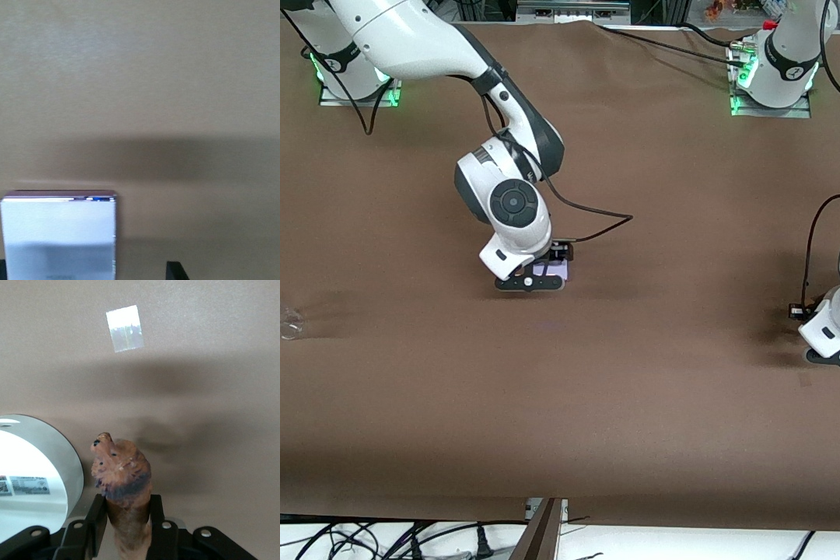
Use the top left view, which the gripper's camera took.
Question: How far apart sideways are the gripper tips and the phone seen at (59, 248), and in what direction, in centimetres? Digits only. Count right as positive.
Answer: -2.0

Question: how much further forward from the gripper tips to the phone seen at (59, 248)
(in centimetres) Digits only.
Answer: 1.4

